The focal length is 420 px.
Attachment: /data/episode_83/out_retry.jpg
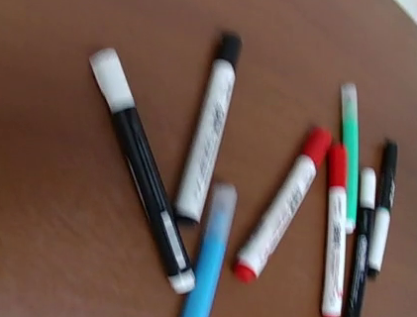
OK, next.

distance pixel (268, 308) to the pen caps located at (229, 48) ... 7.4 inches
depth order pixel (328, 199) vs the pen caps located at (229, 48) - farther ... Pixel (328, 199)
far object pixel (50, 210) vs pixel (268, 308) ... Pixel (268, 308)
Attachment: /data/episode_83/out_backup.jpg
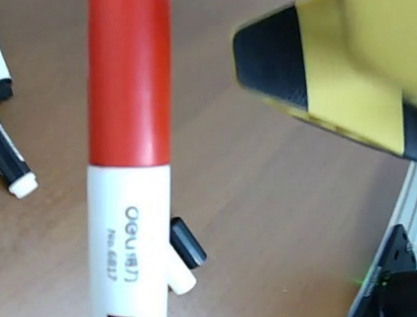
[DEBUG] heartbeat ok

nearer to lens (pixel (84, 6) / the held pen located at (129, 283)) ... The held pen located at (129, 283)
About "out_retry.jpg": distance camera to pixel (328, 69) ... 15.1 inches
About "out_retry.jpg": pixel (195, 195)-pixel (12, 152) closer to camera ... Pixel (12, 152)
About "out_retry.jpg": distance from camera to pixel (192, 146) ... 10.5 inches
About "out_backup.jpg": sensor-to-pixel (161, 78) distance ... 2.9 inches
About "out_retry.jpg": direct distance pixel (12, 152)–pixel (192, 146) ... 4.4 inches
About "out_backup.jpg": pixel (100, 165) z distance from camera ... 2.8 inches
